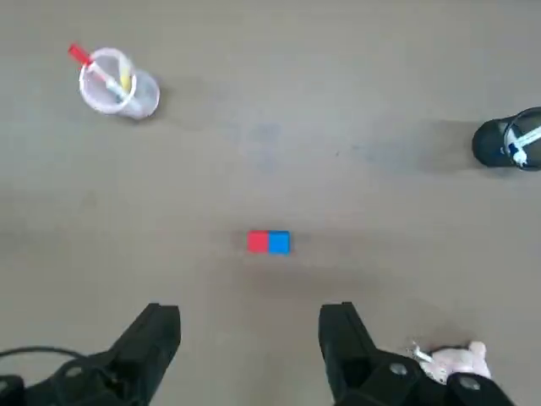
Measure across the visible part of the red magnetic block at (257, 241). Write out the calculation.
True size ≈ 3.7 cm
Edges: (257, 231), (257, 252)
Size in the image = 252 − 231 = 21 px
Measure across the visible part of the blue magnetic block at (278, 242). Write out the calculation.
True size ≈ 4.0 cm
Edges: (278, 231), (278, 254)
Size in the image = 254 − 231 = 23 px
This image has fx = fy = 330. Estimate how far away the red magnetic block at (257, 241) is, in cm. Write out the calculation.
Distance from the camera = focal length × true size ÷ size in the image = 330 × 3.7 ÷ 21 = 58.1 cm
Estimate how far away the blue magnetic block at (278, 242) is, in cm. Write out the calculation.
Distance from the camera = focal length × true size ÷ size in the image = 330 × 4.0 ÷ 23 = 57.4 cm
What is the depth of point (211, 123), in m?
0.590
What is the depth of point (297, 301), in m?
0.615
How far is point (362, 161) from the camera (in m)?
0.578
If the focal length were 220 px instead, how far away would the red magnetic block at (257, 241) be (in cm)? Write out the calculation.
Distance from the camera = focal length × true size ÷ size in the image = 220 × 3.7 ÷ 21 = 38.8 cm
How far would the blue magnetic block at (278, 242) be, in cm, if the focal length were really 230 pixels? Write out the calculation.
Distance from the camera = focal length × true size ÷ size in the image = 230 × 4.0 ÷ 23 = 40.0 cm
